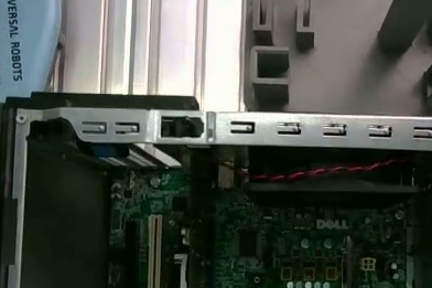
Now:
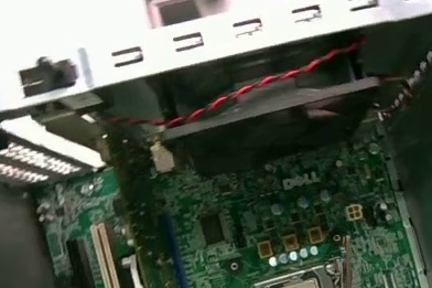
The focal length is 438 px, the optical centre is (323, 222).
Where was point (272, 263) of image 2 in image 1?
[289, 286]
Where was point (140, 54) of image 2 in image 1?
[252, 128]
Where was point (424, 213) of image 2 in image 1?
[426, 282]
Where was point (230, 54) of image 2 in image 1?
[317, 146]
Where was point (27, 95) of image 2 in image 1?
[162, 135]
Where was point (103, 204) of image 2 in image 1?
[164, 197]
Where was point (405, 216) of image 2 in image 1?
[409, 277]
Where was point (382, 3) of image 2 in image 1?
out of view
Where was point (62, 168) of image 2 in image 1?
[143, 162]
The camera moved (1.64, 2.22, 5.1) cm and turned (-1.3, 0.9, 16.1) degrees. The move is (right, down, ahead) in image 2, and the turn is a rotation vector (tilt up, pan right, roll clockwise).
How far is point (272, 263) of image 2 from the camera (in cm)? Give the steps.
In image 1: (289, 286)
Lens distortion: small
With the camera's turn undone = (289, 286) rotated by (1.3, -0.9, -16.1) degrees = (300, 284)
Parallax in x = 300 − 272 = 28 px
Pixels from centre = 300 − 323 = -23 px
Depth = (focal length × move right − pixels from centre × move ahead) / parallax = (438 × 1.64 − (-23) × 5.1) / 28 = (718.32 − (-117.3)) / 28 = 835.62 / 28 = 29.8 cm
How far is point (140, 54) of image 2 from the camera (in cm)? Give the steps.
In image 1: (252, 128)
Lens distortion: small
With the camera's turn undone = (252, 128) rotated by (1.3, -0.9, -16.1) degrees = (220, 142)
Parallax in y = 142 − 54 = 88 px
Pixels from centre = 142 − 222 = -80 px
Depth = (focal length × move down − pixels from centre × move ahead) / parallax = (438 × 2.22 − (-80) × 5.1) / 88 = (972.36 − (-408)) / 88 = 1380.36 / 88 = 15.7 cm
